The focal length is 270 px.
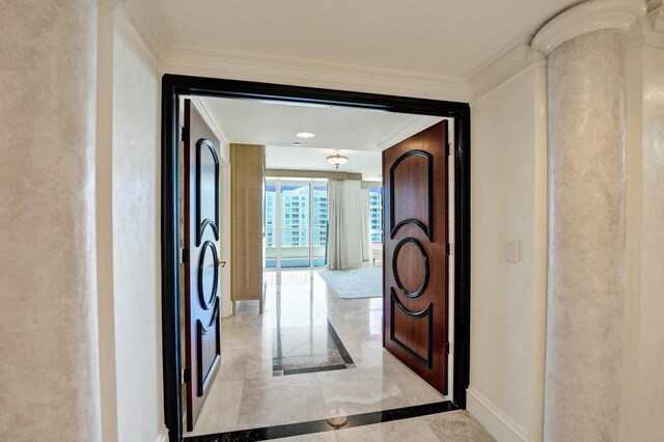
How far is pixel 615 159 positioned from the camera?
1.18 m

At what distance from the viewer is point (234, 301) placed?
392 cm

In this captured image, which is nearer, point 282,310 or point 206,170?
point 206,170

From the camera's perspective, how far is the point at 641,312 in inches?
51.0

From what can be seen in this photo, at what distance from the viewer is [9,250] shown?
0.66 metres

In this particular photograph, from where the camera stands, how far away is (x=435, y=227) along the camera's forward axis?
2115 millimetres

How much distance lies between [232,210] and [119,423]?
2974 millimetres

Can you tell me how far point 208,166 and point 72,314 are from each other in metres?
1.54

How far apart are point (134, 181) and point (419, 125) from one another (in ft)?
6.89

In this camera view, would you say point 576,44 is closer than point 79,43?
No

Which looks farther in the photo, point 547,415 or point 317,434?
point 317,434

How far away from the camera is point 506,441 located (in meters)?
1.59

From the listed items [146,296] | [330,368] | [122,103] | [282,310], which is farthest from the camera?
[282,310]

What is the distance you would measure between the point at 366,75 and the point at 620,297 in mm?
1729

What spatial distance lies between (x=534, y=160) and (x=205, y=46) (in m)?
1.89

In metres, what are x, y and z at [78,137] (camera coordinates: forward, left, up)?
(0.76, 0.70, 0.23)

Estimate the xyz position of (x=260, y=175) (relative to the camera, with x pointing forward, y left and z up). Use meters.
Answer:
(3.98, 1.03, 0.66)

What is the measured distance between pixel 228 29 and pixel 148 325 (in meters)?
1.55

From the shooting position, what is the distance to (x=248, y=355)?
9.01 feet

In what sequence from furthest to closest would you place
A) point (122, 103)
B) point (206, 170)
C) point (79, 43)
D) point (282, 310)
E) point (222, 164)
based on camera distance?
1. point (282, 310)
2. point (222, 164)
3. point (206, 170)
4. point (122, 103)
5. point (79, 43)

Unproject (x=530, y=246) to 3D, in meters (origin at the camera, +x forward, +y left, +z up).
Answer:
(1.46, -1.06, -0.14)

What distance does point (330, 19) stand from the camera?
1.30m

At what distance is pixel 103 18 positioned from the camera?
102 centimetres
